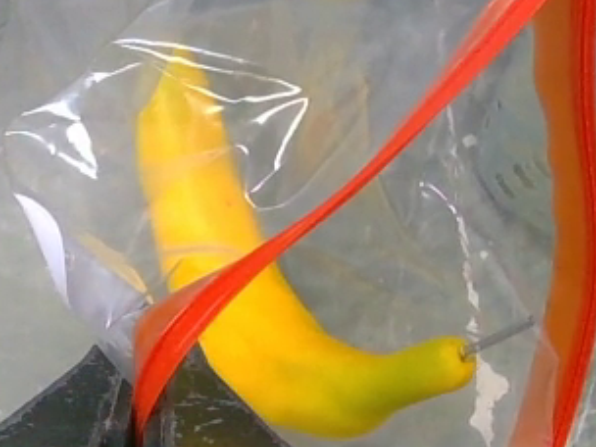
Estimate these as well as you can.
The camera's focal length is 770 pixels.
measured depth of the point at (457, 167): 40.4 centimetres
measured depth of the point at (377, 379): 22.0 centimetres
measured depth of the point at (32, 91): 38.6 centimetres
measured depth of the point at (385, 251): 39.7 centimetres
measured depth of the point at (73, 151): 37.5 centimetres
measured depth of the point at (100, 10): 40.1 centimetres
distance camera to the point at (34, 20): 39.6 centimetres
